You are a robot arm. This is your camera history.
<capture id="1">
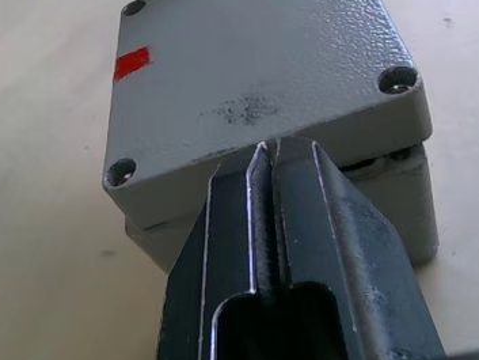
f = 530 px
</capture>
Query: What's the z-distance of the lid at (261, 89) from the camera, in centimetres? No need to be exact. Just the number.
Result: 11
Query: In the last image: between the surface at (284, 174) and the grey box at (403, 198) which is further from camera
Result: grey box at (403, 198)
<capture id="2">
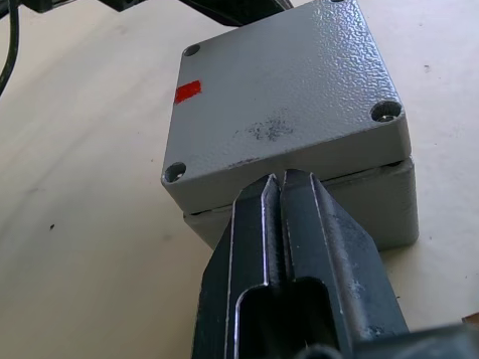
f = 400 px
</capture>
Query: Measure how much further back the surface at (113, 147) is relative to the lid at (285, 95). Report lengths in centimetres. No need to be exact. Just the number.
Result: 14
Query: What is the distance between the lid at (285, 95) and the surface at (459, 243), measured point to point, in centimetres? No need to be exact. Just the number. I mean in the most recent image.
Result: 8
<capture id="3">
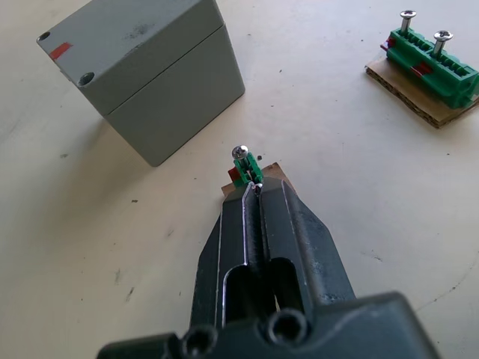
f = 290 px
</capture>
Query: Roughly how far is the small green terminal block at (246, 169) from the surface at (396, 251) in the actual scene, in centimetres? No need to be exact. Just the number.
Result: 6
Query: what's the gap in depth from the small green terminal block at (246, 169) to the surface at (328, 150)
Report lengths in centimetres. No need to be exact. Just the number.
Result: 2
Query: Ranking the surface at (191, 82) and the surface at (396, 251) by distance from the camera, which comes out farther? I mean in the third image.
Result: surface at (191, 82)
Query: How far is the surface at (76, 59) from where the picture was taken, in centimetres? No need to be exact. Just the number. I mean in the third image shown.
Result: 12
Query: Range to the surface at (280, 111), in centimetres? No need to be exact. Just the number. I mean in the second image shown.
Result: 11
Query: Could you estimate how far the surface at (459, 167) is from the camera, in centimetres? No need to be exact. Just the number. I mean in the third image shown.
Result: 11
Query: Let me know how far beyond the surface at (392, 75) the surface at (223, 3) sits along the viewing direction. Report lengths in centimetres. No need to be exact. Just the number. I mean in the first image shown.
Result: 3
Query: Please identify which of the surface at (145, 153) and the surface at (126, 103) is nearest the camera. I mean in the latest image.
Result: surface at (126, 103)
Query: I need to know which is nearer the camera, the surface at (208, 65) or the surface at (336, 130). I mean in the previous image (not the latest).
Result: surface at (336, 130)
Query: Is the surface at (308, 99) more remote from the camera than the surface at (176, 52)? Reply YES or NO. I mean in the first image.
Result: NO.
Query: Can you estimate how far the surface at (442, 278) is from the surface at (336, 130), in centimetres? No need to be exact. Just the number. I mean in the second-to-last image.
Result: 7
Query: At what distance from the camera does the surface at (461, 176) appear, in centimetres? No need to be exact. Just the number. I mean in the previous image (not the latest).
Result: 15
